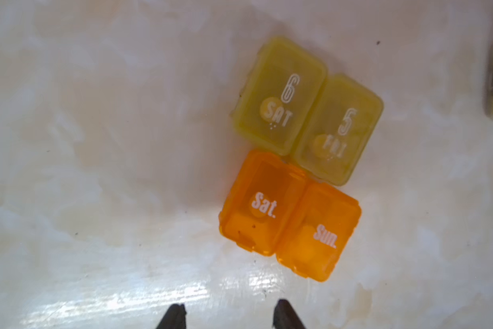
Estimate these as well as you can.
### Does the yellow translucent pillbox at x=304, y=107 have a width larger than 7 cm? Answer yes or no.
No

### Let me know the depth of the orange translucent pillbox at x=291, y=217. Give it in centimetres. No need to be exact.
12 cm.

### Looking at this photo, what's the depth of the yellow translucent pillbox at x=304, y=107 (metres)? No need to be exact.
It's about 0.12 m away.

